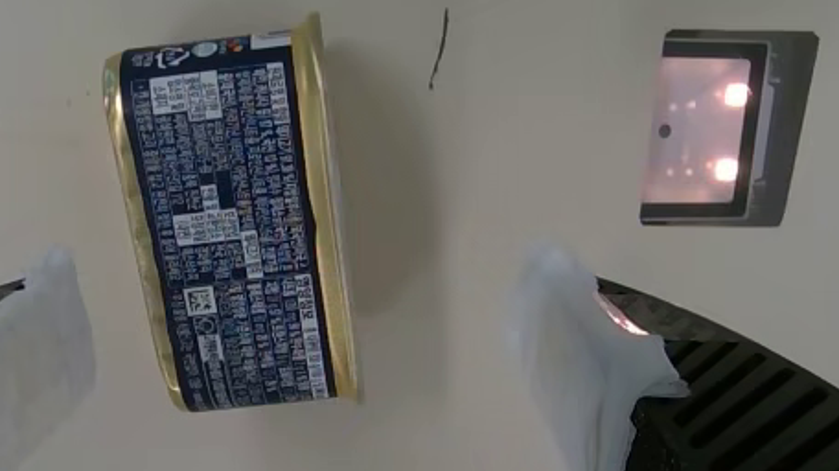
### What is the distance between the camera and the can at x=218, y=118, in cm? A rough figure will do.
16 centimetres

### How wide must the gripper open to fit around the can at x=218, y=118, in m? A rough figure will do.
0.05 metres

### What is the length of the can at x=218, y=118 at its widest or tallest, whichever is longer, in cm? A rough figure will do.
9 centimetres

